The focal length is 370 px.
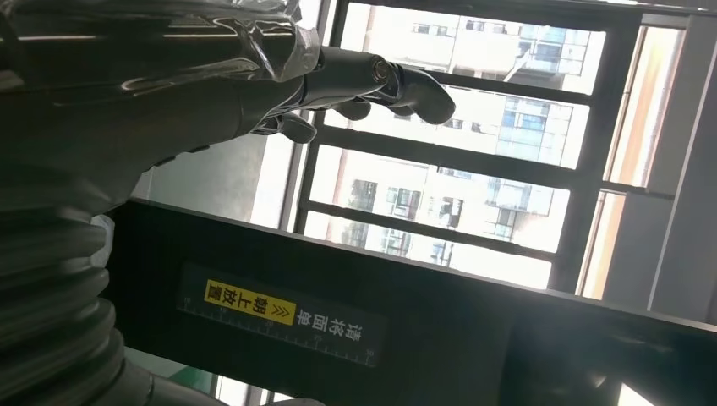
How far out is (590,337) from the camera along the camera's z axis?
0.903 ft

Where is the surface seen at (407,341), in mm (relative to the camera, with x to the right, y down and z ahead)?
(38, 111, 285)

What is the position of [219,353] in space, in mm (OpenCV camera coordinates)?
(-119, 131, 308)

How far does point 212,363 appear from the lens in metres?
0.309

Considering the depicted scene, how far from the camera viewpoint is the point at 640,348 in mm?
273

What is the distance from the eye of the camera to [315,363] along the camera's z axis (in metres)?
0.295

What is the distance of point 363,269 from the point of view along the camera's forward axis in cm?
29.2

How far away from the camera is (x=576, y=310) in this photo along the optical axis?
278 millimetres

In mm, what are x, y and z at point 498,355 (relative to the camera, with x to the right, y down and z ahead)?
(107, 119, 278)

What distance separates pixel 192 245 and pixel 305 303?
0.112 metres

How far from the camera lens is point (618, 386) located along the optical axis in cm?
27.3

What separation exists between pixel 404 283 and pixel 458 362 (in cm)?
7.3

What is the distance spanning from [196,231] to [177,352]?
107mm

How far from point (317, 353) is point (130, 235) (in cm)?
19.8

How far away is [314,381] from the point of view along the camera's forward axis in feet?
0.965

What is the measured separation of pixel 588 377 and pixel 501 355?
6.7cm

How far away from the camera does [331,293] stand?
11.61 inches

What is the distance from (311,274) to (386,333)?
7.6cm
